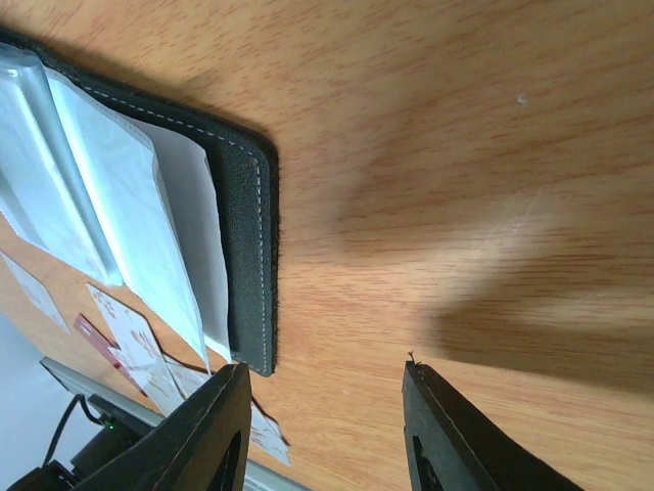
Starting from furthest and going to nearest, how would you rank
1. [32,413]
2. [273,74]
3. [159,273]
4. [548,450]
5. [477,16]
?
[32,413] > [159,273] > [548,450] > [273,74] > [477,16]

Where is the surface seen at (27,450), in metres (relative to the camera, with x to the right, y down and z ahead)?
(-0.496, 0.347, 0.664)

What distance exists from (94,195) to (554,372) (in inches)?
5.23

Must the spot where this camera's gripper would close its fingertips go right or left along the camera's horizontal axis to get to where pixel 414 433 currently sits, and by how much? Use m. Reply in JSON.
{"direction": "right", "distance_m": 0.020}

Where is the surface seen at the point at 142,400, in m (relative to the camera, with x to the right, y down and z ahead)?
(-0.169, 0.147, 0.372)

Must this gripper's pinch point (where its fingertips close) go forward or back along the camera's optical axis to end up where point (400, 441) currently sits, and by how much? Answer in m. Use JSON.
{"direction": "forward", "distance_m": 0.043}

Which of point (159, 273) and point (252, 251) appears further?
point (159, 273)

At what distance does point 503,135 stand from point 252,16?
1.87 inches

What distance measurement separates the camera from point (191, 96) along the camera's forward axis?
0.091 metres

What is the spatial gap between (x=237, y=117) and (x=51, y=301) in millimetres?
319

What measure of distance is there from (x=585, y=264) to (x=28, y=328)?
63.7 centimetres

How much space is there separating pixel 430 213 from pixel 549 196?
20 millimetres

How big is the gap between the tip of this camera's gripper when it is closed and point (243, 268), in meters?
0.041

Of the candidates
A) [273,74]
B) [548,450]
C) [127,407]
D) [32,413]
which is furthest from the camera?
[32,413]

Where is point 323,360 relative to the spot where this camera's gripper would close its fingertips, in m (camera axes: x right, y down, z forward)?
(-0.001, 0.005, 0.037)

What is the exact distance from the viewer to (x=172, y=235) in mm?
109

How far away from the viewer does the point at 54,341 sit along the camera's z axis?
45.0cm

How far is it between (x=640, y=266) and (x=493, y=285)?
24 mm

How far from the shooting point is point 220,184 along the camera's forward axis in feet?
0.323

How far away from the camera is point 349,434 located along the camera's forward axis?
15.8 cm

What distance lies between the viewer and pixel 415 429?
88mm

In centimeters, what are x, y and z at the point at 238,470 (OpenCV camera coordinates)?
(-1.9, 5.0, 8.7)

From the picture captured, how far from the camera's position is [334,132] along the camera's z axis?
7.6 centimetres

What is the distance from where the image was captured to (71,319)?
0.324 metres

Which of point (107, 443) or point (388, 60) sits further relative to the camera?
point (107, 443)

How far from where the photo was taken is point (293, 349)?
13.9 cm
